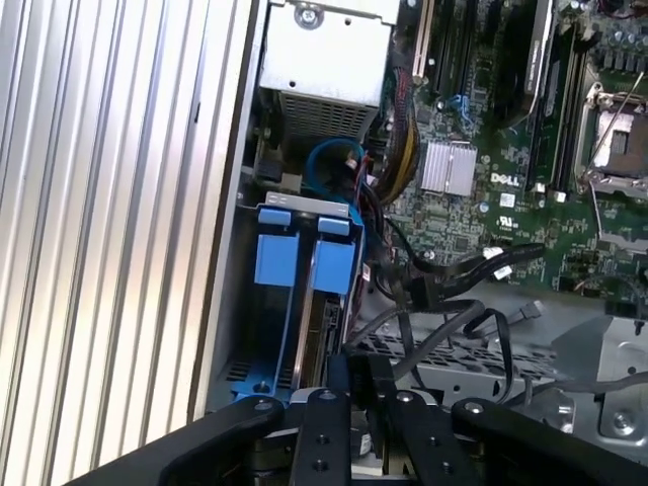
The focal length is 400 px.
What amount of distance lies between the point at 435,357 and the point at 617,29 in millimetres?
331

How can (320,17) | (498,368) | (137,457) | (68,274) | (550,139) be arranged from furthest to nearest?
(68,274)
(550,139)
(498,368)
(320,17)
(137,457)

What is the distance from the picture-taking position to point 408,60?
13.41 inches

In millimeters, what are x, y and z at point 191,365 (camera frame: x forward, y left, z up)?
(366, 122, -107)

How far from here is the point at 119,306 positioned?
36.1cm

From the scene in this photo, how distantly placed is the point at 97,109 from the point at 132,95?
33 mm

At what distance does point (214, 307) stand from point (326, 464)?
0.131 meters

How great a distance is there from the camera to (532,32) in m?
0.285

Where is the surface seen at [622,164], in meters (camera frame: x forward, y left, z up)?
(0.355, -0.267, 0.075)

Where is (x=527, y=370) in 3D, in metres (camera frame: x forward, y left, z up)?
(0.308, -0.157, -0.095)

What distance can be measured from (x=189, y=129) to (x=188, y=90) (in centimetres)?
3.5

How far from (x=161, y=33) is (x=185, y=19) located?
0.084 feet

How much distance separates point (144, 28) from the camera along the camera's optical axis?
1.180ft

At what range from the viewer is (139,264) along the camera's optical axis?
362 millimetres

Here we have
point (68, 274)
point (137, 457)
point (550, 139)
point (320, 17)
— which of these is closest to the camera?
point (137, 457)

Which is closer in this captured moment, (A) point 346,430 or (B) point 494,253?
(A) point 346,430

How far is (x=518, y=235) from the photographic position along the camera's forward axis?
13.99 inches

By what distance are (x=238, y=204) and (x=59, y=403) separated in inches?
11.68

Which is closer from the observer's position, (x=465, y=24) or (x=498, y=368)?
(x=498, y=368)

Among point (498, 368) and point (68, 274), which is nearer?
point (498, 368)

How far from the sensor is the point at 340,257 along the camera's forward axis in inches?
8.36

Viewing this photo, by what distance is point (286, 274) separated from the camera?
0.693 ft

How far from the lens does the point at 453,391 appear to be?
275mm
